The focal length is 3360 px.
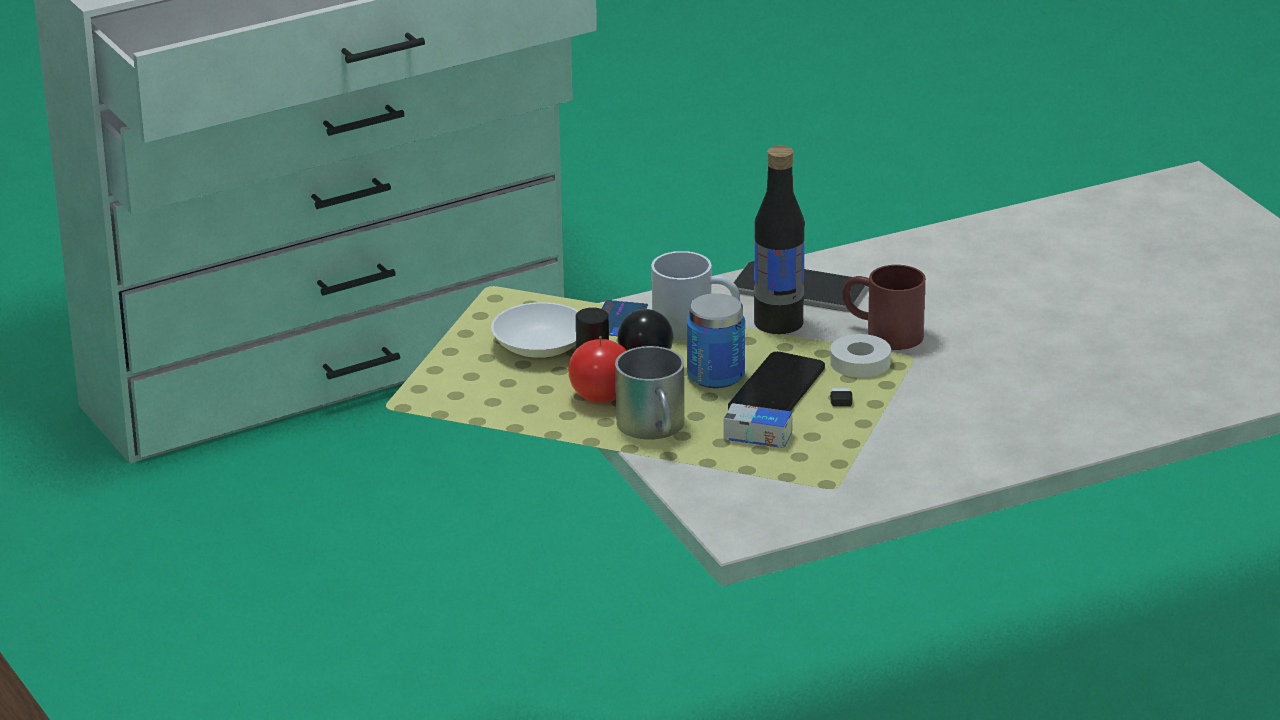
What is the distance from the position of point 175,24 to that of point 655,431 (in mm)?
1261

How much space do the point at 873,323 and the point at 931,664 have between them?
66.3 cm

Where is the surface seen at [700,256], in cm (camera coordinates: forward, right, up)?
(405.9, 7.3, 12.5)

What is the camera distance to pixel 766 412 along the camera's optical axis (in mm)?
3840

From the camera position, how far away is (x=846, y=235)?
5.573 m

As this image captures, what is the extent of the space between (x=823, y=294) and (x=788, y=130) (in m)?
1.825

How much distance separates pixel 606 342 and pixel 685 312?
16.2 cm

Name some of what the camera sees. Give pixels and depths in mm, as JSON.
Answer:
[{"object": "ball", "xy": [645, 330], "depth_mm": 3955}, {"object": "jar", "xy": [716, 341], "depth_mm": 3908}]

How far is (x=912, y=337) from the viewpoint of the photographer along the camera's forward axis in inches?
158.21

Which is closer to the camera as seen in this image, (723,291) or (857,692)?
(723,291)

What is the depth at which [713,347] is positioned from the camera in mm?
3913

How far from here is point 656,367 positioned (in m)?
3.887

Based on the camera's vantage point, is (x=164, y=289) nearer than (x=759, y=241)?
No

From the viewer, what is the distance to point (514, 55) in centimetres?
492.1

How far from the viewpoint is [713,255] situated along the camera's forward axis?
18.100ft

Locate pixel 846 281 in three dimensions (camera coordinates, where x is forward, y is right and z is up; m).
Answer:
(4.044, 0.248, 0.094)

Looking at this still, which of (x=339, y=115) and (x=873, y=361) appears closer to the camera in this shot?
(x=873, y=361)

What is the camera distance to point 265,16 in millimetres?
4821
